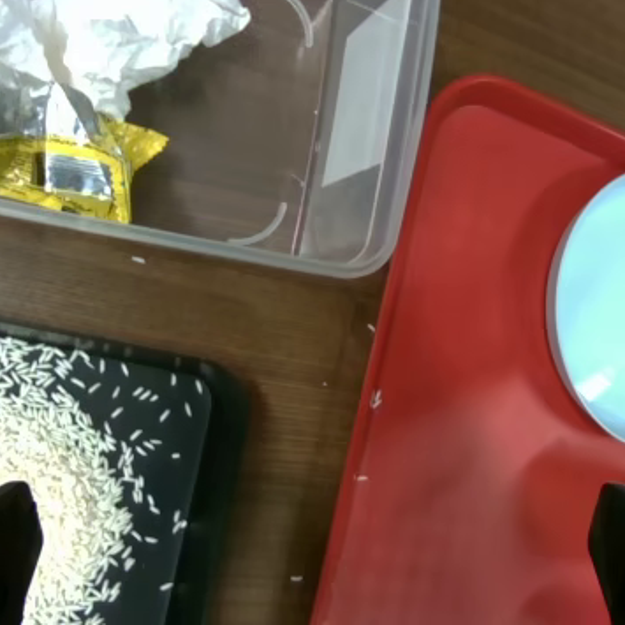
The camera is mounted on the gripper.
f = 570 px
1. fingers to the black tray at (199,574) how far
approx 8.8 in
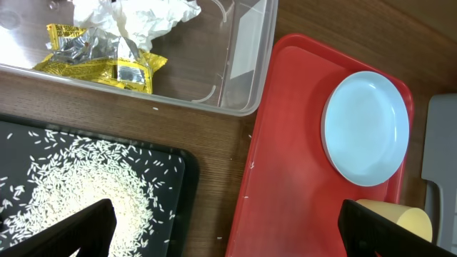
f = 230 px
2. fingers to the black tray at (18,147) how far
approx 10.1 in
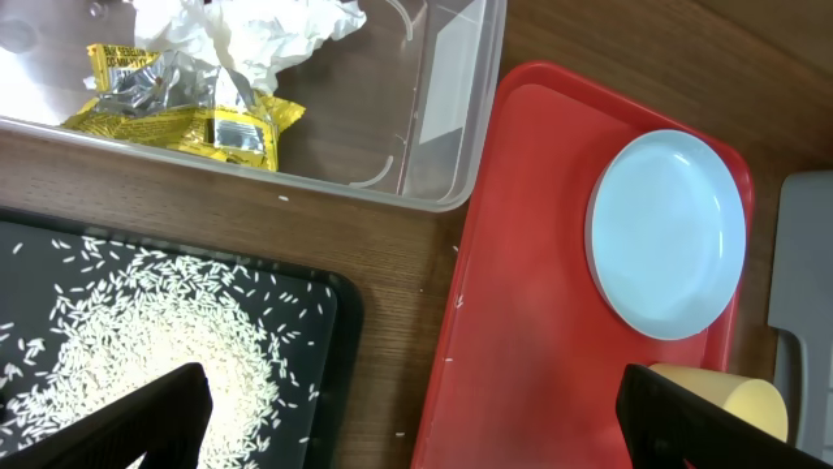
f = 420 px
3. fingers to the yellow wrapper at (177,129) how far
approx 8.4 in
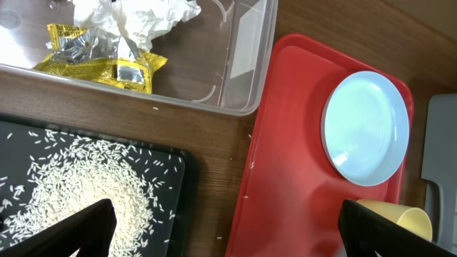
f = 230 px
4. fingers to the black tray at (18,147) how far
approx 10.1 in
